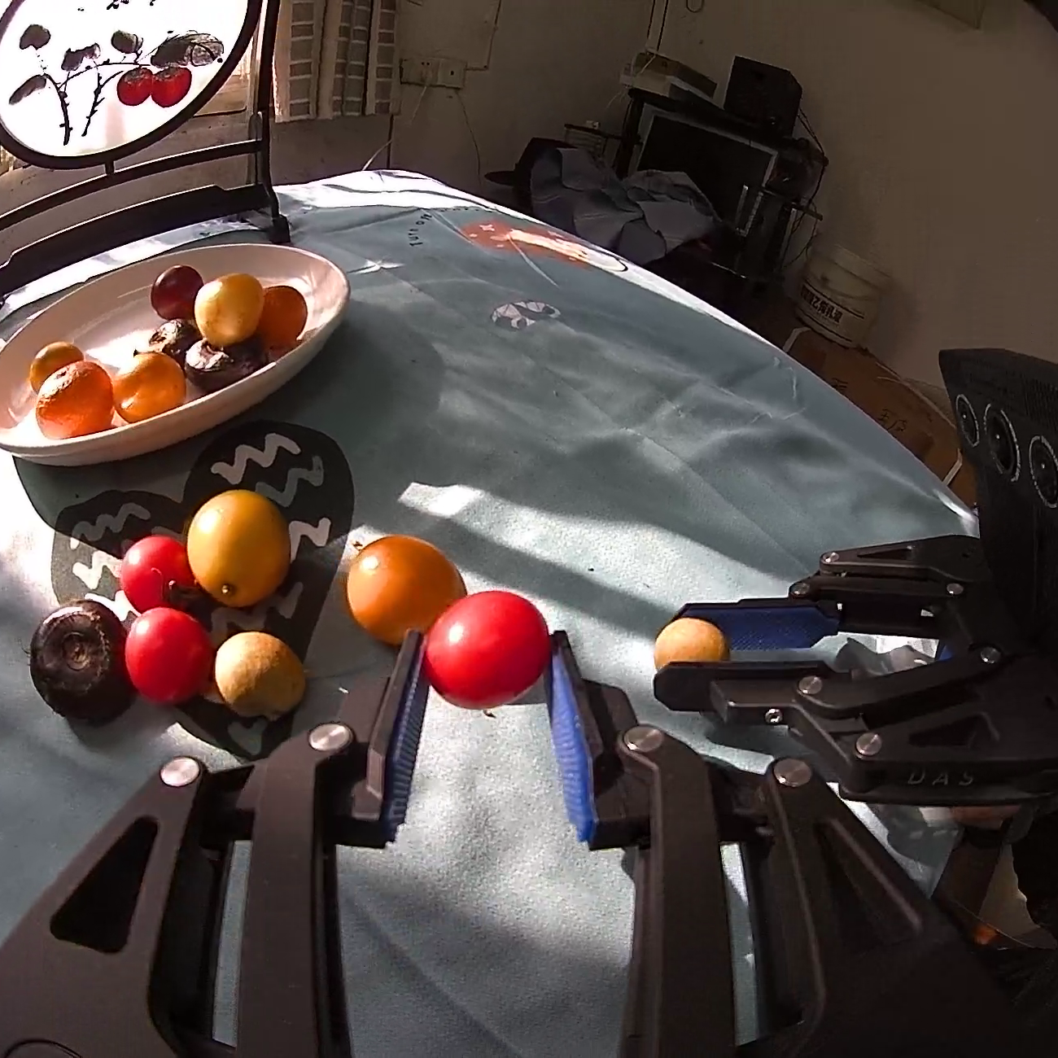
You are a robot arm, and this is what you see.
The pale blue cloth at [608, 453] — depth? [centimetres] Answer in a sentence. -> The estimated depth of the pale blue cloth at [608, 453] from the camera is 25.0 cm.
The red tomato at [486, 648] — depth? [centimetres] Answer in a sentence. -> The estimated depth of the red tomato at [486, 648] from the camera is 10.6 cm.
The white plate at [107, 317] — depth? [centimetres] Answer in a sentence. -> The estimated depth of the white plate at [107, 317] from the camera is 27.7 cm.
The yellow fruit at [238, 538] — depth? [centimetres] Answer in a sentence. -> The estimated depth of the yellow fruit at [238, 538] from the camera is 14.7 cm.
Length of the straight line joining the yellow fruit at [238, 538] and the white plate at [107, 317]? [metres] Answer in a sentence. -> Between the yellow fruit at [238, 538] and the white plate at [107, 317], the distance is 0.291 m.
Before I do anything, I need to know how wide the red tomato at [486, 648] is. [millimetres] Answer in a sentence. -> The red tomato at [486, 648] is approximately 28 mm in width.
